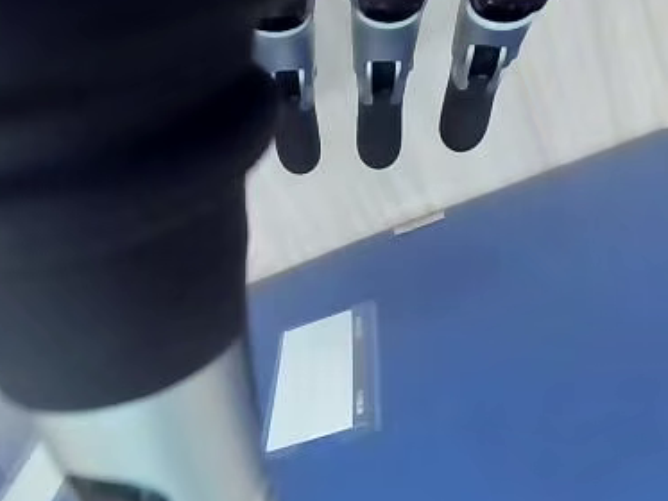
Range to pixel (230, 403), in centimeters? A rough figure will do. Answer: 6 cm
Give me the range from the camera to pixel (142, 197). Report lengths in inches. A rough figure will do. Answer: 2 in
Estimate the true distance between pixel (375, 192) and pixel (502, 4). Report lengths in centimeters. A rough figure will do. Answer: 22 cm
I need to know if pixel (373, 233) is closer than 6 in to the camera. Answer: no
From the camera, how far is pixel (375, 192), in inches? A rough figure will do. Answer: 13 in
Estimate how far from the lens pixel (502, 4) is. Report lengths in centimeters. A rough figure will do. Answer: 12 cm
